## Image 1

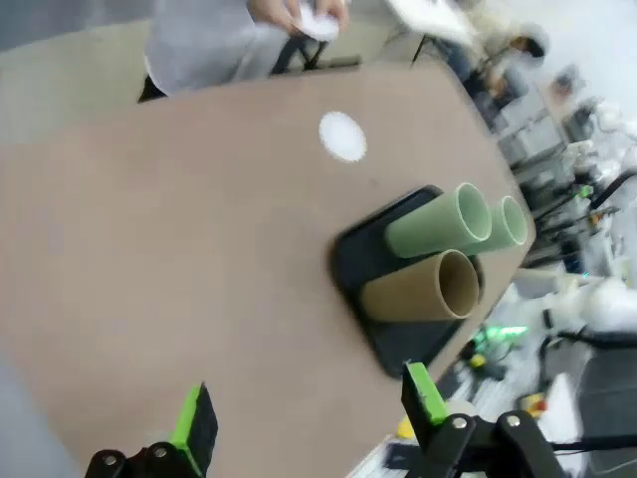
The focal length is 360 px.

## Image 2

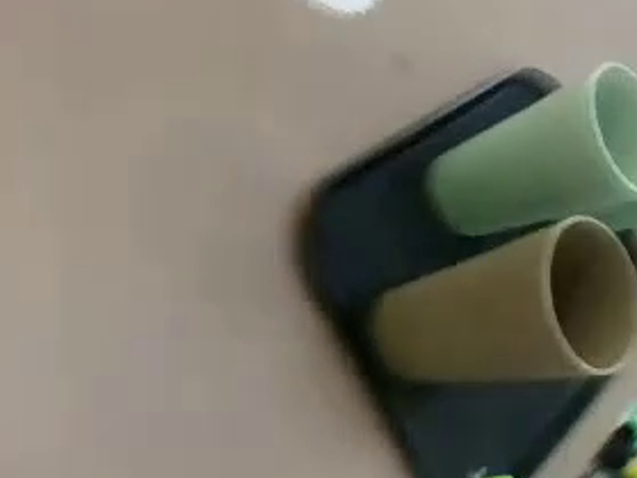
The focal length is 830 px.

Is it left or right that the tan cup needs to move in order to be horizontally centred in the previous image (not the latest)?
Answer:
Left
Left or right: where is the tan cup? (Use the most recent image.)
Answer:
Right
